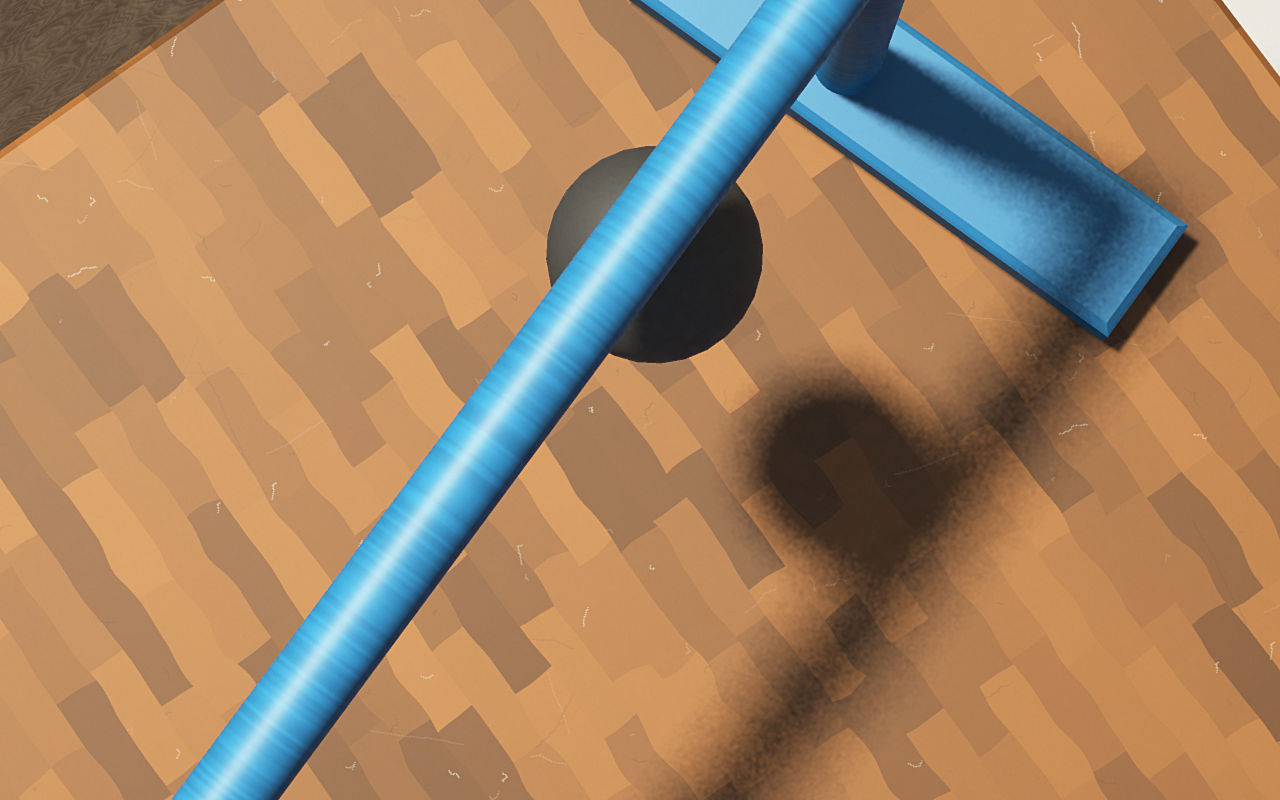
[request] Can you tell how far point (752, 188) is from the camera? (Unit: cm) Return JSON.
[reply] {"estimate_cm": 75.4}
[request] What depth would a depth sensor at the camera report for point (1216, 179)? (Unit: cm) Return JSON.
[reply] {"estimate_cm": 75.4}
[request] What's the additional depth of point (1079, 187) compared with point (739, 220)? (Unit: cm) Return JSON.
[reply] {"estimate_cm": 12.0}
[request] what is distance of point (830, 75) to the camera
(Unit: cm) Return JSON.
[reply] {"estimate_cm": 72.9}
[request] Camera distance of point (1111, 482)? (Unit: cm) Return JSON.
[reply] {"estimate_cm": 74.7}
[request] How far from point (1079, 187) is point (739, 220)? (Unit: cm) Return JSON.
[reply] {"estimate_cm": 14.3}
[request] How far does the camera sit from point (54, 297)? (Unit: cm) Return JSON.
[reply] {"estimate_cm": 75.1}
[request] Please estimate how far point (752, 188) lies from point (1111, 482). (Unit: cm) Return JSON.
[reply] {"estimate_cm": 10.1}
